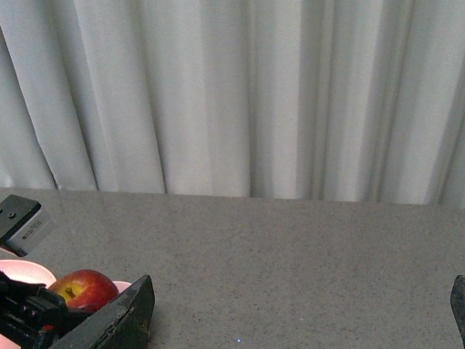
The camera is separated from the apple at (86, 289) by 37.3 centimetres.
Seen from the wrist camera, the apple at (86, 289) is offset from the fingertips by 19.5 centimetres to the left.
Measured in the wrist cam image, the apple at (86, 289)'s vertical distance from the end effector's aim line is 19.5 centimetres down.
